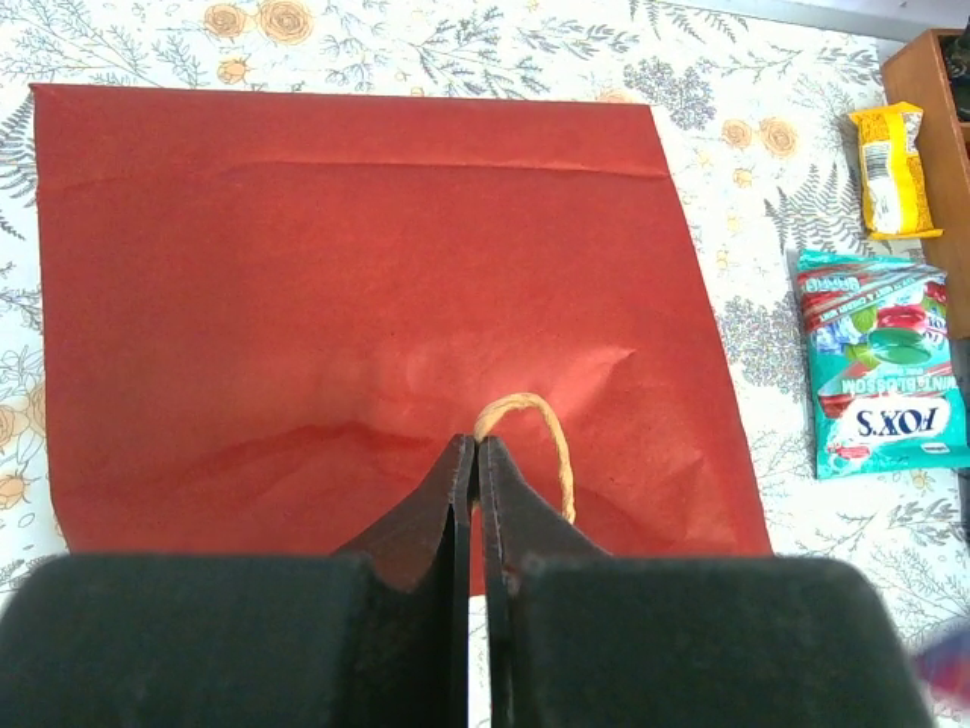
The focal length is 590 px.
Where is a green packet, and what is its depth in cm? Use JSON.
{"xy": [887, 401], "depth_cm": 45.0}
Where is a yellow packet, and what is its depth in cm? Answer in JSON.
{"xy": [894, 185], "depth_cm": 48.8}
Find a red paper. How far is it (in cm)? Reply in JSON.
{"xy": [297, 287], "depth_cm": 24.5}
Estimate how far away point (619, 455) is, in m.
0.251
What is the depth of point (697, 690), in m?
0.030
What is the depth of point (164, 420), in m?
0.226
